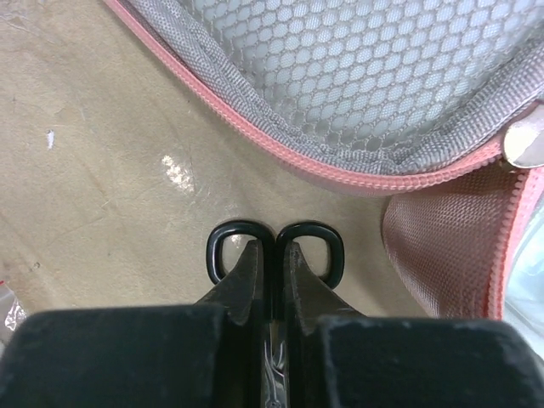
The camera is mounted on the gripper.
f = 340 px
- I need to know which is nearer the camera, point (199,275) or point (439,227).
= point (439,227)
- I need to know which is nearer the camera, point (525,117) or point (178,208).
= point (525,117)
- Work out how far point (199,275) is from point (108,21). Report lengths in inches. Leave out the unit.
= 4.7
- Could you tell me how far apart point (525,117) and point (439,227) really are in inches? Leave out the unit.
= 1.5
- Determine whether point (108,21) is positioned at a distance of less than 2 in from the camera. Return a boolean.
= False
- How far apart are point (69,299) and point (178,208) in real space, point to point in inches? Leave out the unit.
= 2.8
